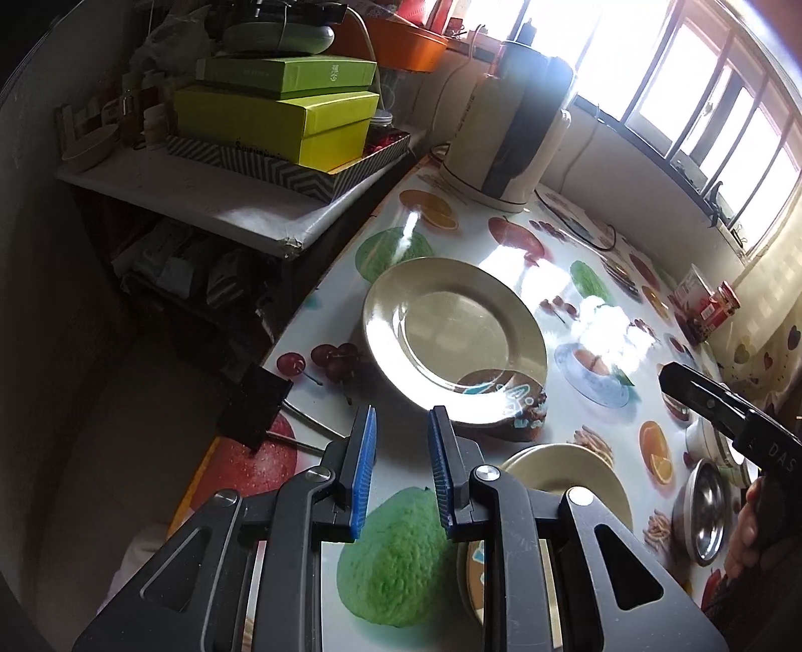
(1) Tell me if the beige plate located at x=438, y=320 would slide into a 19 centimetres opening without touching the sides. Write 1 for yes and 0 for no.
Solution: 1
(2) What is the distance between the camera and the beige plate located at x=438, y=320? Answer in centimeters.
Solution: 23.8 centimetres.
